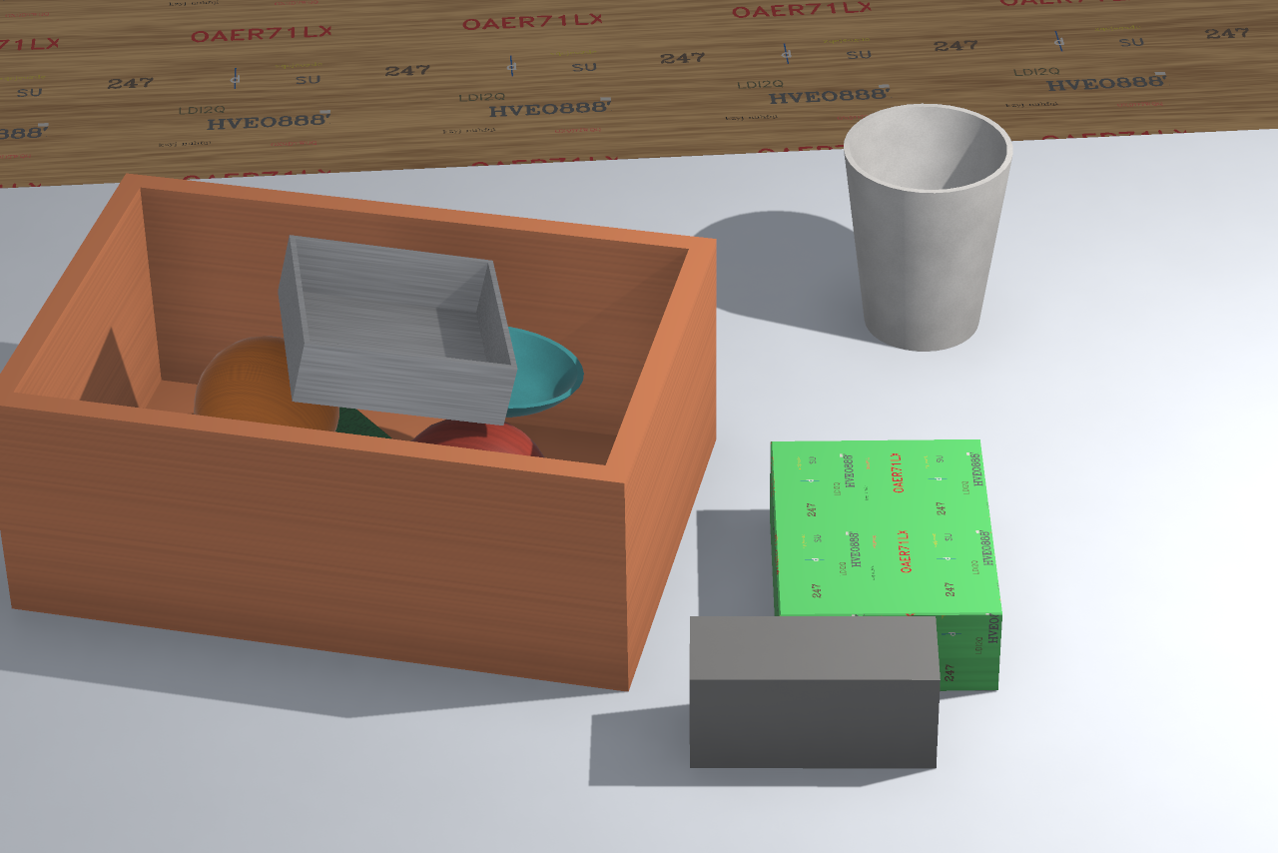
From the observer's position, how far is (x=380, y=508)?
1.65m

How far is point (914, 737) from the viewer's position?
63.92 inches

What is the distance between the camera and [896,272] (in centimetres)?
186.5

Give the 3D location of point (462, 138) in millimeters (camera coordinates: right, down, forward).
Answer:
(-180, -294, 3740)

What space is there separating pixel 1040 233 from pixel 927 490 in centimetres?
30.6

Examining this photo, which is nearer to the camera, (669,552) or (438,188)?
(669,552)

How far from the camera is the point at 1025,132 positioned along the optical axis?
3.73 meters

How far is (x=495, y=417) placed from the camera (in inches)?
66.82

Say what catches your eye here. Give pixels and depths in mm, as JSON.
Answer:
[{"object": "tray", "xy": [395, 331], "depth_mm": 1746}, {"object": "box", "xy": [891, 542], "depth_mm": 1692}]

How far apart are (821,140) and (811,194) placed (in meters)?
1.72

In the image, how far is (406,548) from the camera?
1659 millimetres

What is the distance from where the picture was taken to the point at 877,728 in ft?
5.32

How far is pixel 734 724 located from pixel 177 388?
40.6 cm

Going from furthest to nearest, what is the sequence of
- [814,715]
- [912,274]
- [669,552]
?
1. [912,274]
2. [669,552]
3. [814,715]

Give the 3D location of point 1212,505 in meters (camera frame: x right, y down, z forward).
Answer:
(0.280, 0.039, 1.787)

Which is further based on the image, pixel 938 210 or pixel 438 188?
pixel 438 188

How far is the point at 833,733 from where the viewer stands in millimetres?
1623

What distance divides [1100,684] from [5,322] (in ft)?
2.05
